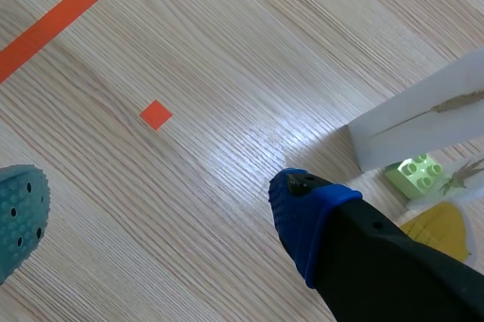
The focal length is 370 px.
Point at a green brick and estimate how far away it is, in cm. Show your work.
Pixel: (413, 176)
Edge pixels: (398, 189), (430, 157)
Apparent span = √((430 − 398)² + (189 − 157)²) = 45 px
Actual span ≈ 3.7 cm
Distance from the camera = focal length × actual span / apparent span = 370 × 3.7 / 45 = 30.4 cm
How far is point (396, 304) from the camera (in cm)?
7.4
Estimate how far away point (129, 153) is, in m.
0.300
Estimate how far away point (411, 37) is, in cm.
36.7
